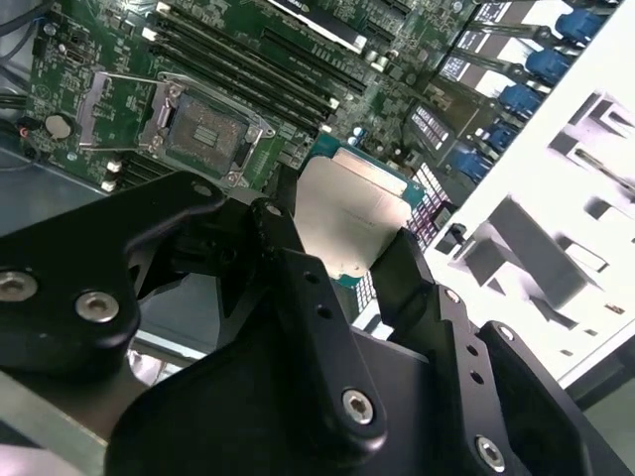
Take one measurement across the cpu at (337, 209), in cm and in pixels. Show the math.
Actual size ≈ 4.1 cm
Opposite edges: (296, 186), (390, 240)
Size in pixels = sqrt((390 - 296)^2 + (240 - 186)^2) = 108 px
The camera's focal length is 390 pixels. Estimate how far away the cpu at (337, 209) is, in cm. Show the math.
Depth = focal length * actual size / size in pixels = 390 * 4.1 / 108 = 14.8 cm
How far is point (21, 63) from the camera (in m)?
0.324
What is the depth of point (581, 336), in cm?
47.8
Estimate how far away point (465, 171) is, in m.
0.222
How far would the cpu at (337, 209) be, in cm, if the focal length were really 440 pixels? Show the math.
Depth = focal length * actual size / size in pixels = 440 * 4.1 / 108 = 16.7 cm
